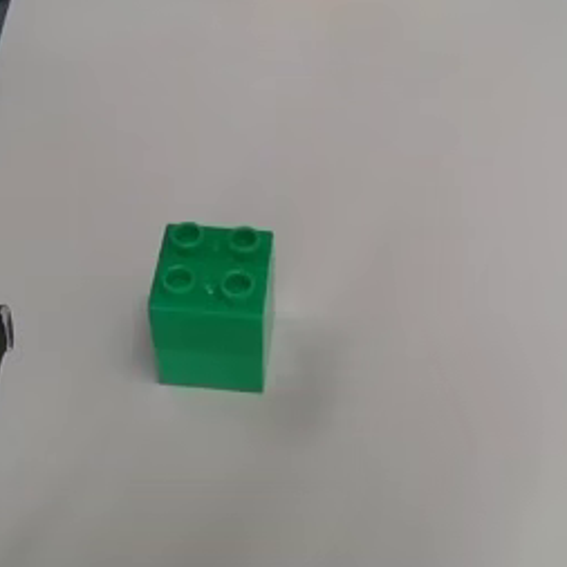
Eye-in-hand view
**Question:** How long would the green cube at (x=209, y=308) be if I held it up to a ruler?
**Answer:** Approximately 4.5 centimeters.

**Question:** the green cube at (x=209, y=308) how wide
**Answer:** About 3.2 centimeters, judging by the image.

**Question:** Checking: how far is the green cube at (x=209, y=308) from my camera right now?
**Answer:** It's 22.5 centimeters away.

